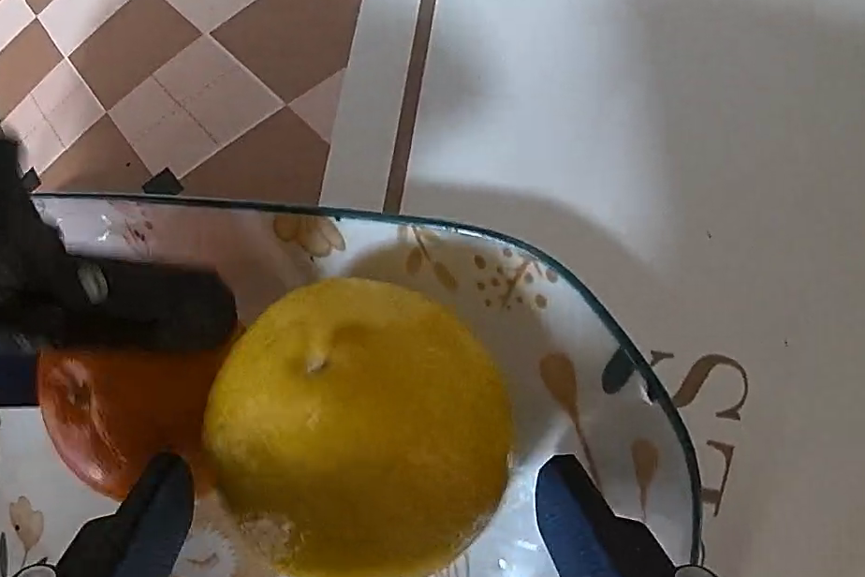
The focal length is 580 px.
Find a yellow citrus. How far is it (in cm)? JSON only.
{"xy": [358, 417], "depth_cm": 9.2}
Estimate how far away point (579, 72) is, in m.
0.140
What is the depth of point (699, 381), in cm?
12.5
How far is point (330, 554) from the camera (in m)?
0.097
